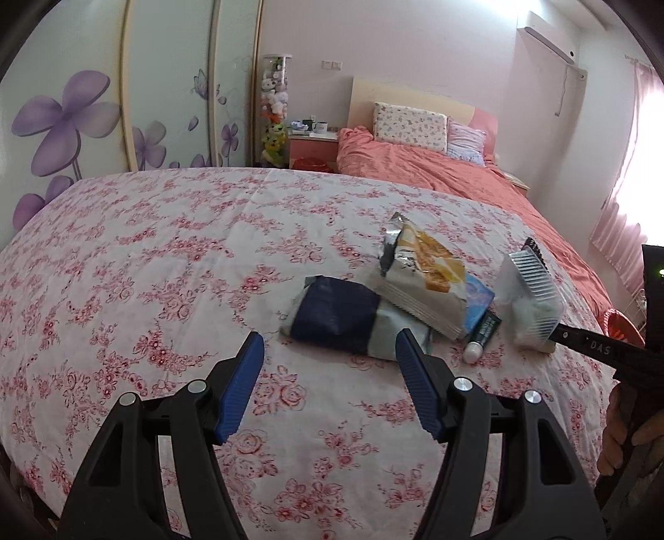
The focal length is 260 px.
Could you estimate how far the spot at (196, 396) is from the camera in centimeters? 6.0 cm.
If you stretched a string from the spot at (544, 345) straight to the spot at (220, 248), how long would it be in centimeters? 35.9 cm.
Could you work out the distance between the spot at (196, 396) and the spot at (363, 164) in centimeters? 146.6 cm.
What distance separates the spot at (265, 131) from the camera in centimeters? 200.7 cm.
